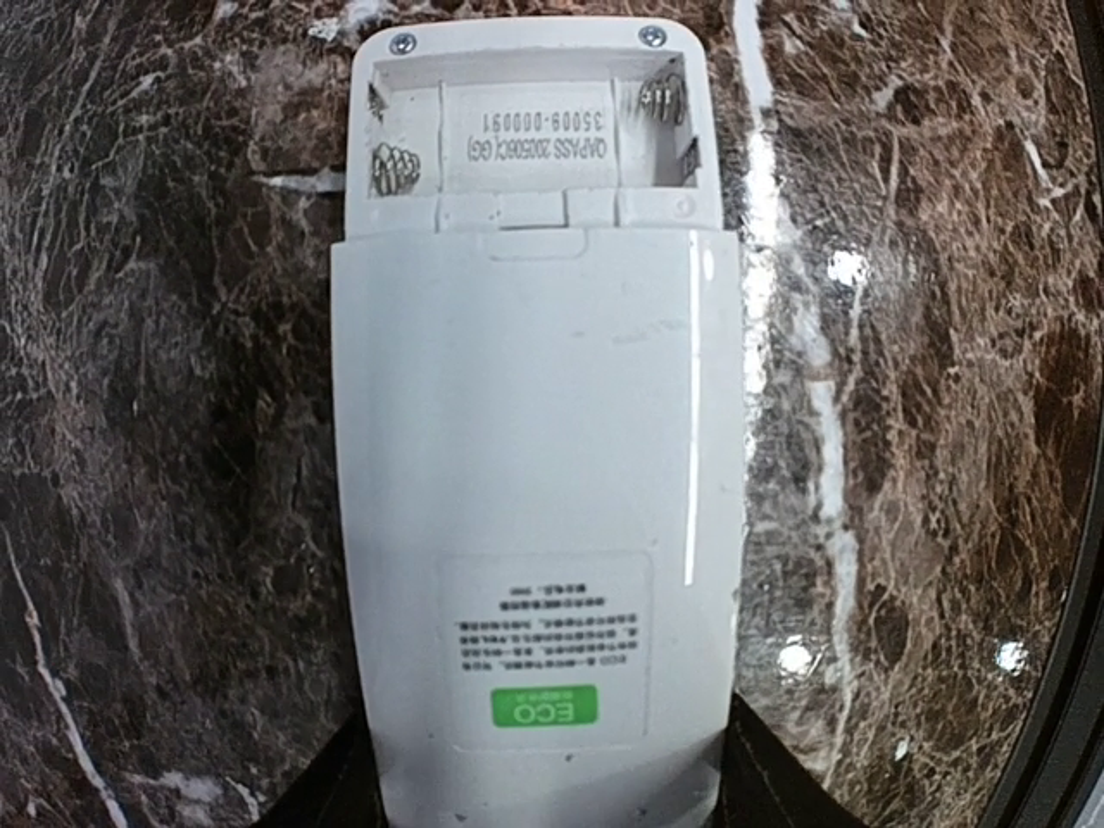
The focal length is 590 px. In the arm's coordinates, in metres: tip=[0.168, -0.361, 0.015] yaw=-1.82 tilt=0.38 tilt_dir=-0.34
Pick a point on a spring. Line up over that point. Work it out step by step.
Spring: pixel (397, 168)
Where the gripper would land: (551, 730)
Gap right in the picture ≈ -0.021 m
Gap up in the picture ≈ 0.092 m
Picture right, in the arm's axes = (cos(yaw), sin(yaw)) = (cos(-1.82), sin(-1.82)) = (-0.247, -0.969)
Picture up, in the arm's axes = (-sin(yaw), cos(yaw)) = (0.969, -0.247)
Move = gap right × picture right + gap up × picture up = -0.021 × (-0.247, -0.969) + 0.092 × (0.969, -0.247) = (0.094, -0.002) m
Target = tip + move = (0.168, -0.361) + (0.094, -0.002) = (0.262, -0.363) m
Distance to move = √(0.094² + (-0.002)²) = 0.094 m
Lined up already (within 0.02 m)? 0.094 ≥ 0.02, so no
